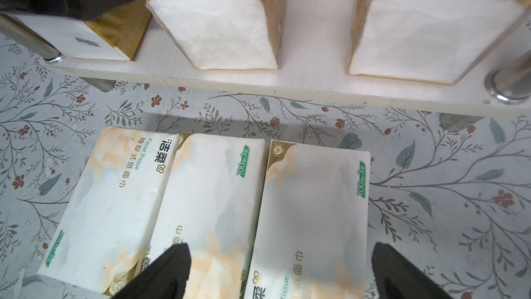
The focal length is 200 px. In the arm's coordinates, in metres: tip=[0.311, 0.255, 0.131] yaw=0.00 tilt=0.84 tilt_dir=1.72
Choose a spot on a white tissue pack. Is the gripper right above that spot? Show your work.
White tissue pack: pixel (307, 268)
Spot straight below the gripper: (294, 245)
Offset right in the image: about 0.009 m
Offset up in the image: about -0.014 m
Image right, in the arm's axes = (cos(yaw), sin(yaw)) = (cos(0.00), sin(0.00)) = (1.000, 0.000)
Image up, in the arm's axes = (-sin(yaw), cos(yaw)) = (0.000, 1.000)
Move = offset right * image right + offset up * image up = 0.009 * (1.000, 0.000) + (-0.014) * (0.000, 1.000) = (0.009, -0.014) m
Target = tip + move = (0.311, 0.255) + (0.009, -0.014) = (0.320, 0.241) m
Length of the move = sqrt(0.009^2 + (-0.014)^2) = 0.017 m
Lined up (within 0.02 m)? 0.017 < 0.02, so yes
